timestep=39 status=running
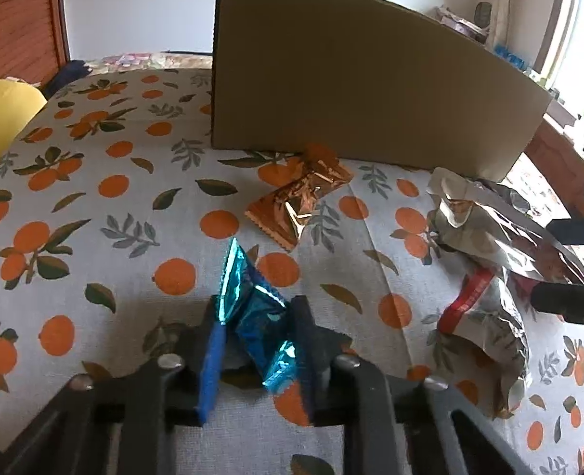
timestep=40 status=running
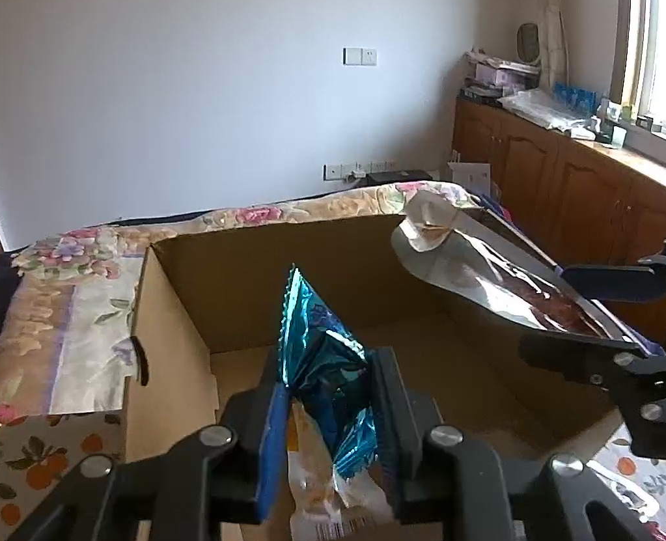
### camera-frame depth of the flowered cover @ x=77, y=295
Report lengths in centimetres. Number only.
78.1

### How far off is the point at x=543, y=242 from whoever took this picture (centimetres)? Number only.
163.6

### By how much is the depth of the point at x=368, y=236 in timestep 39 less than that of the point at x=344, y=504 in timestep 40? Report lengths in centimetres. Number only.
5.4

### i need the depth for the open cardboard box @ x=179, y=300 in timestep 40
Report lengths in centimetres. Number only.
31.5

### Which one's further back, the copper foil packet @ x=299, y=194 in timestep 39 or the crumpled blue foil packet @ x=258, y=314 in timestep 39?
copper foil packet

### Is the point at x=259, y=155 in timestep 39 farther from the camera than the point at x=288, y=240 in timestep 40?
no

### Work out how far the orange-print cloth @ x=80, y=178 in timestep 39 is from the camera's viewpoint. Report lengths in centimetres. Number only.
15.7

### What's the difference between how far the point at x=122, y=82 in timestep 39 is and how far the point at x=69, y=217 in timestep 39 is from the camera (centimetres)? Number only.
11.2

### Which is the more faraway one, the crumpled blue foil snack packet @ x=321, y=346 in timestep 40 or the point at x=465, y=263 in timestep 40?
point at x=465, y=263 in timestep 40

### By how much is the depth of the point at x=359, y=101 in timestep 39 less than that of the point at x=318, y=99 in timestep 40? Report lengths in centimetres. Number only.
163.6

